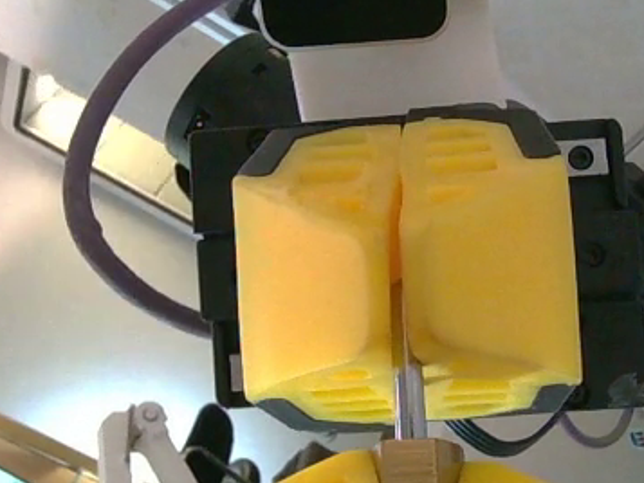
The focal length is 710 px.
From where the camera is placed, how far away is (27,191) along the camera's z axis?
10.958 feet

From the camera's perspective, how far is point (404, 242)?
83mm

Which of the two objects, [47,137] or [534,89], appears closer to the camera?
[534,89]

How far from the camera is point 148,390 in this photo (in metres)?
3.158

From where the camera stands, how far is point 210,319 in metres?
0.170

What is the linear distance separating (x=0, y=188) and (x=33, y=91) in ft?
1.753

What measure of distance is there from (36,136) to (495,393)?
12.043ft

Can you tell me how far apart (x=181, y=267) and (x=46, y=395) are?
756 millimetres

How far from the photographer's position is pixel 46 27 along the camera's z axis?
209.2 cm

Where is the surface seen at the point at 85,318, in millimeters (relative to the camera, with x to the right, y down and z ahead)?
(-1000, 326, 3205)

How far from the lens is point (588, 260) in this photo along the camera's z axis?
155 millimetres

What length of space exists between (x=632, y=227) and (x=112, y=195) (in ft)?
11.249

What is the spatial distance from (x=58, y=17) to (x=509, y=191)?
2175 millimetres

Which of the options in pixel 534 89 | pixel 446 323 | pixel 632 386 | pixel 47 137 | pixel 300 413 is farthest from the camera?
pixel 47 137

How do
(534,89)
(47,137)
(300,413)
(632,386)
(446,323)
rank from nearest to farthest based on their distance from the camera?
(446,323) < (300,413) < (632,386) < (534,89) < (47,137)

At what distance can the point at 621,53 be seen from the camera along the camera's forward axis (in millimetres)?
644

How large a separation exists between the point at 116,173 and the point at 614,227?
343.6 cm

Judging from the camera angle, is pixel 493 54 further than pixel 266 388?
Yes

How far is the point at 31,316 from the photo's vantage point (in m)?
3.177

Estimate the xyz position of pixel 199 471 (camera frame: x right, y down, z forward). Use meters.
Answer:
(-0.268, 0.513, 1.648)

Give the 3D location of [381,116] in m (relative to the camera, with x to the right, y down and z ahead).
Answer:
(0.014, -0.028, 0.160)

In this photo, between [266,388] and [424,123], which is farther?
[424,123]

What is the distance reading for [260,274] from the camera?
10.0 centimetres
